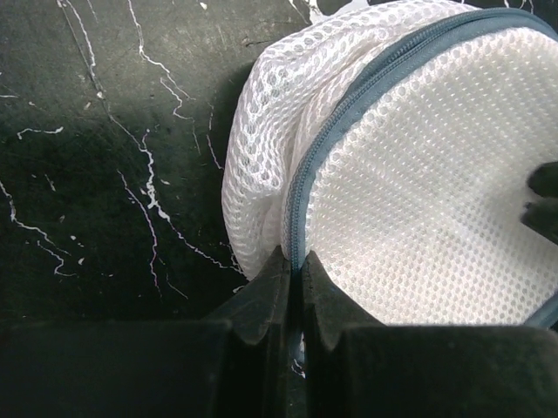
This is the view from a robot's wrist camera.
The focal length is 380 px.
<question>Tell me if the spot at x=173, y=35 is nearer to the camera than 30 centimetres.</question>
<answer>yes</answer>
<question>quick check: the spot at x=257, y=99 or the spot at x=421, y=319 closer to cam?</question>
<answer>the spot at x=257, y=99</answer>
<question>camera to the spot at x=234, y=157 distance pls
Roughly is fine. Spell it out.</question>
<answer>thirteen centimetres</answer>
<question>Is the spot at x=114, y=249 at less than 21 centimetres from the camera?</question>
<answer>yes</answer>
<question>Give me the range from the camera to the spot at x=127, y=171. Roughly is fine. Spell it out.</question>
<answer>fourteen centimetres</answer>
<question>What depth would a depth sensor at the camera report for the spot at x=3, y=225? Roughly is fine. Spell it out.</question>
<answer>thirteen centimetres</answer>
